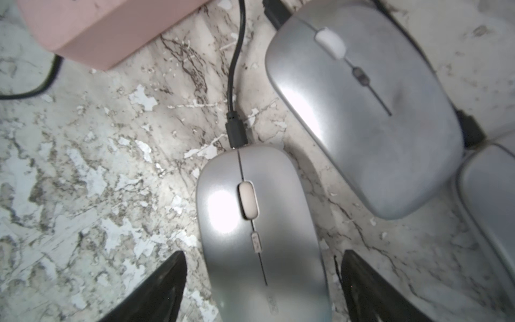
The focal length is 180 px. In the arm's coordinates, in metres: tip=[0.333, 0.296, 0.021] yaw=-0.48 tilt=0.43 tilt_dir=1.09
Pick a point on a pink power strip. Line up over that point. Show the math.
Pink power strip: at (111, 25)
Spot straight below the gripper: (259, 249)
Gap right in the image ≈ -0.068 m
Gap up in the image ≈ 0.108 m
Image right, in the arm's axes = (cos(yaw), sin(yaw)) = (cos(-0.48), sin(-0.48)) = (0.887, -0.462)
Image up, in the arm's axes = (-sin(yaw), cos(yaw)) = (0.462, 0.887)
Move = gap right * image right + gap up * image up = -0.068 * (0.887, -0.462) + 0.108 * (0.462, 0.887) = (-0.010, 0.127) m
New position = tip + move = (0.333, 0.296) + (-0.010, 0.127) = (0.323, 0.423) m
Length of the move = sqrt((-0.010)^2 + 0.127^2) = 0.127 m
Lined up before the move (within 0.02 m)? 0.127 >= 0.02, so no
